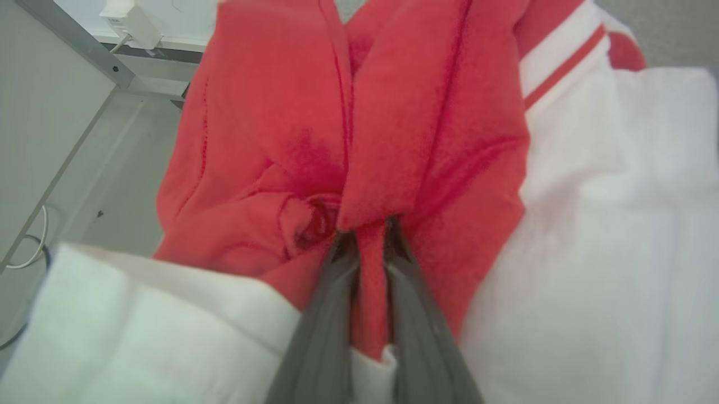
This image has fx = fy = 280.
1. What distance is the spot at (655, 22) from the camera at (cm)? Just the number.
14.3
